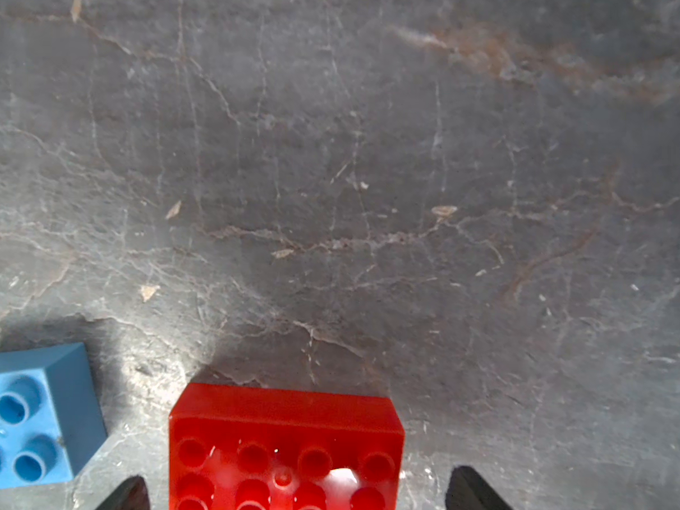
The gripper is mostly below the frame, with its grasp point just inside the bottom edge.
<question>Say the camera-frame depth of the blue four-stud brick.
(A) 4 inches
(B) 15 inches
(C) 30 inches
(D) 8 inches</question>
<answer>A</answer>
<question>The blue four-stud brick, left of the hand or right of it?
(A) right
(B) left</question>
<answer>B</answer>
